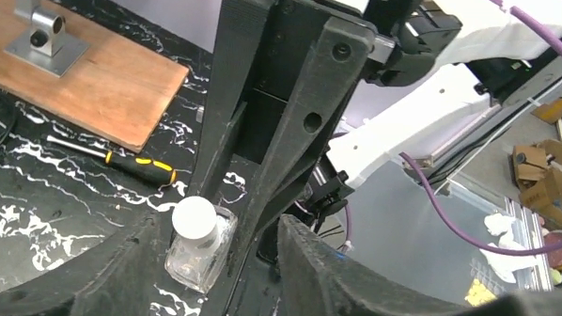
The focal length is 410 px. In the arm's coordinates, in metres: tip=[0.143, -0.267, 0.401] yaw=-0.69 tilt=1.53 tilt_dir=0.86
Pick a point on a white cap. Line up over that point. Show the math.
White cap: pixel (195, 213)
Spot straight below the gripper: (216, 220)
Error right in the image ≈ -0.009 m
Error up in the image ≈ -0.001 m
Image right, in the arm's axes = (cos(yaw), sin(yaw)) = (cos(-0.69), sin(-0.69)) = (0.771, -0.637)
Image up, in the arm's axes = (-sin(yaw), cos(yaw)) = (0.637, 0.771)
Move = error right * image right + error up * image up = -0.009 * (0.771, -0.637) + (-0.001) * (0.637, 0.771) = (-0.008, 0.005) m
Goal = tip + move = (0.143, -0.267) + (-0.008, 0.005) = (0.135, -0.262) m
Length of the move = sqrt((-0.008)^2 + 0.005^2) = 0.009 m
Lined up to begin with (within 0.02 m)? 0.009 < 0.02, so yes
